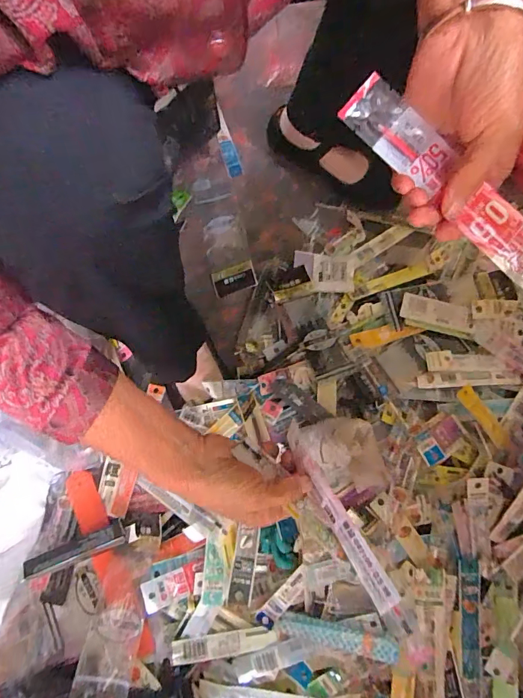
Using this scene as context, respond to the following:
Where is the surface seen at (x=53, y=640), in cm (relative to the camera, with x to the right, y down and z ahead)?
(-24.3, 34.0, 47.3)

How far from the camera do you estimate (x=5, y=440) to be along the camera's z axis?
0.41 metres

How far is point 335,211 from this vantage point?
636 millimetres

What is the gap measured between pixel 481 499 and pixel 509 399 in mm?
140

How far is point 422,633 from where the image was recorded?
1.543 ft

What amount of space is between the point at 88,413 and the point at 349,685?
44.7cm

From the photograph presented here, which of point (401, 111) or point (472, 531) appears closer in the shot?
point (401, 111)

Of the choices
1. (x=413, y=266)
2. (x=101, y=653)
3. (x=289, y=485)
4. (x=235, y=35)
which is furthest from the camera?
(x=413, y=266)

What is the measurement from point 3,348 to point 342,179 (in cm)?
50.6

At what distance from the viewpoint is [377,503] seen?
19.17 inches

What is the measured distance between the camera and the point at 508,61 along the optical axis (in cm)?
21.1

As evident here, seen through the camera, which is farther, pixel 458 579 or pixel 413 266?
pixel 413 266

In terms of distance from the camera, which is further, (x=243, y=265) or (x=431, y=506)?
(x=243, y=265)

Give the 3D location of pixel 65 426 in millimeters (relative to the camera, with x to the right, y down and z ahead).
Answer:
(-147, 58, 304)

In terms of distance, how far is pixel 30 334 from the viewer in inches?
11.60

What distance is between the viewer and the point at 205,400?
53.1 cm

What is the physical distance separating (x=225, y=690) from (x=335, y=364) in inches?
16.38

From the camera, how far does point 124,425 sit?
321 mm

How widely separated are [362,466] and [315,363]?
142mm

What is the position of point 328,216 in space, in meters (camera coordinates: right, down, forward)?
(0.105, -0.207, 0.636)

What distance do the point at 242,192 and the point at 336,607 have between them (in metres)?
0.60

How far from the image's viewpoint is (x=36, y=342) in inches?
11.69

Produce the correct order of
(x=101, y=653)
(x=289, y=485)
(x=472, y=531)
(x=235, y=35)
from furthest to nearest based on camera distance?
(x=472, y=531)
(x=101, y=653)
(x=289, y=485)
(x=235, y=35)
